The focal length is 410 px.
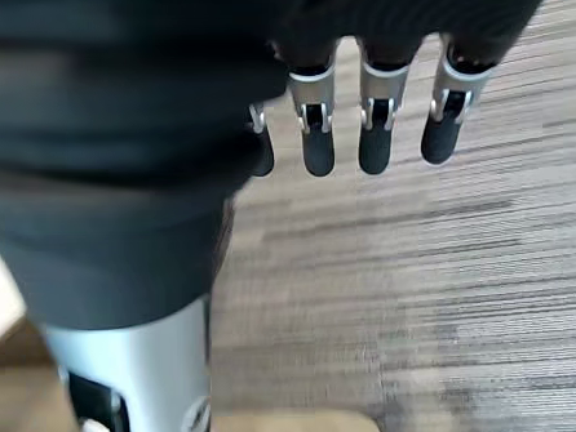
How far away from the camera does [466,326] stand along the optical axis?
0.582 m

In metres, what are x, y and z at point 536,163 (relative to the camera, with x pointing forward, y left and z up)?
(0.664, -0.402, 0.085)

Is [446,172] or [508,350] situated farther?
[446,172]

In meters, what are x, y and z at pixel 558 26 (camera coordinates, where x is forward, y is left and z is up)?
(0.762, -0.490, 0.342)

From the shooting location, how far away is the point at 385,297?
24.86 inches

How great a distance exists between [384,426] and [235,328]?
0.912ft

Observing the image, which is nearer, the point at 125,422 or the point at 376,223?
the point at 125,422

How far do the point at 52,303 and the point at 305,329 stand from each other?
610mm

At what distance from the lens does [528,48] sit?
760mm

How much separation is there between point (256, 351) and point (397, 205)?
339mm

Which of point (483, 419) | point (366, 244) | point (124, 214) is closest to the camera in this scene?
point (124, 214)

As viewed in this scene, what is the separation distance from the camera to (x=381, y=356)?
595mm

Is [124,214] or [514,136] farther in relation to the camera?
[514,136]

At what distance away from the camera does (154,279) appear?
60 mm

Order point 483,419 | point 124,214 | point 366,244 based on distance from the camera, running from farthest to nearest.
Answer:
point 366,244, point 483,419, point 124,214

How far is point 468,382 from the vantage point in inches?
21.69

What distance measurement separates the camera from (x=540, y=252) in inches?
23.70

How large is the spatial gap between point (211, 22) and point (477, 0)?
1.58 inches

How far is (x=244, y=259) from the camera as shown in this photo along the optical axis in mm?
727

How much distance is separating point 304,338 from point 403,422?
0.616ft

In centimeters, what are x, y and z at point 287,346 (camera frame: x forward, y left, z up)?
(64.0, 0.1, -21.0)

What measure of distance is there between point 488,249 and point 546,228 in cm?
8.9

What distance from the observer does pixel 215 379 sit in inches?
25.53
